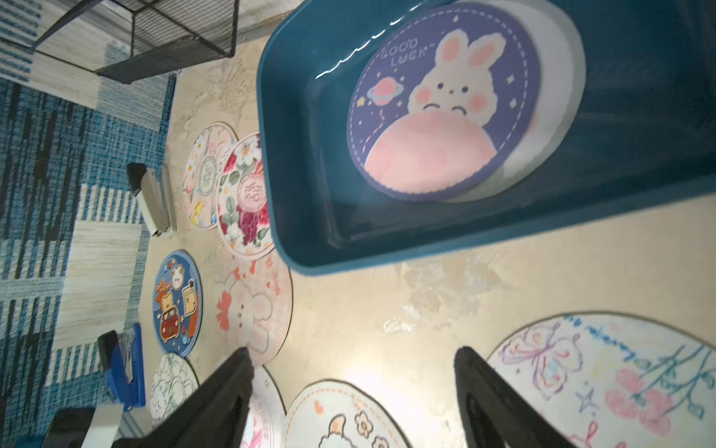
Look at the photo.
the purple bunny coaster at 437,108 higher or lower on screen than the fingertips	higher
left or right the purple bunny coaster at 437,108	right
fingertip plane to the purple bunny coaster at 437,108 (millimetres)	192
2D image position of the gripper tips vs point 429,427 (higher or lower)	higher
